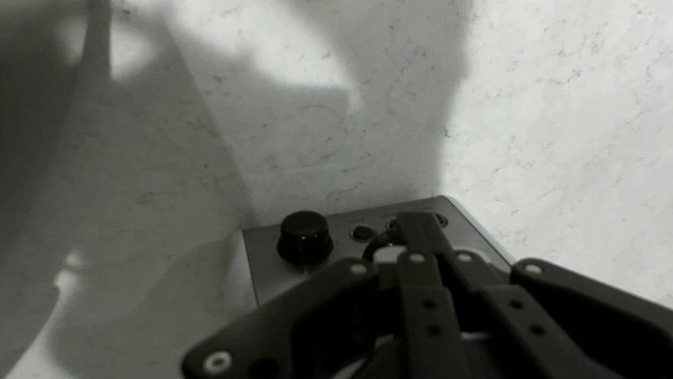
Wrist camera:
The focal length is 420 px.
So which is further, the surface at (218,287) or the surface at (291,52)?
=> The surface at (218,287)
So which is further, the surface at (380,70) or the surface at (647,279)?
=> The surface at (647,279)
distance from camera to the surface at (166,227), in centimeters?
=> 25.0 cm
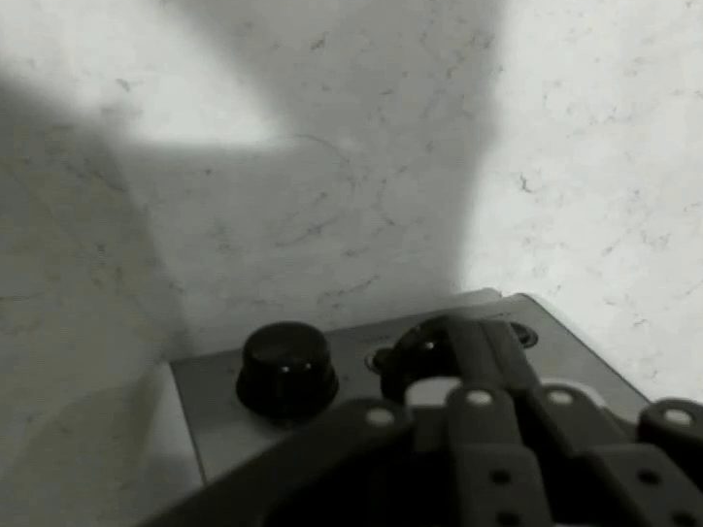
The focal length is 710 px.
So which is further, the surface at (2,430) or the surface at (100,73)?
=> The surface at (2,430)
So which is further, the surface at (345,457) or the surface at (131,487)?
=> The surface at (131,487)
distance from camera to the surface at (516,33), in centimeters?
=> 24.0 cm
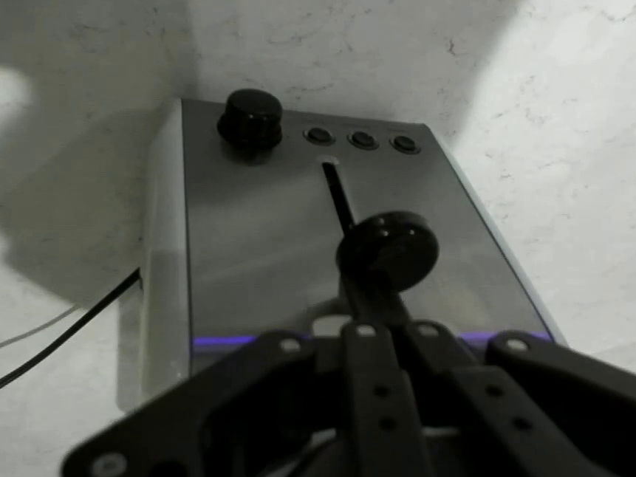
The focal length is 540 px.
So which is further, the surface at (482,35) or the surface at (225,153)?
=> The surface at (482,35)
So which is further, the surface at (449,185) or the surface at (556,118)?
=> The surface at (556,118)
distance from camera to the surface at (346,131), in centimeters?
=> 27.8 cm
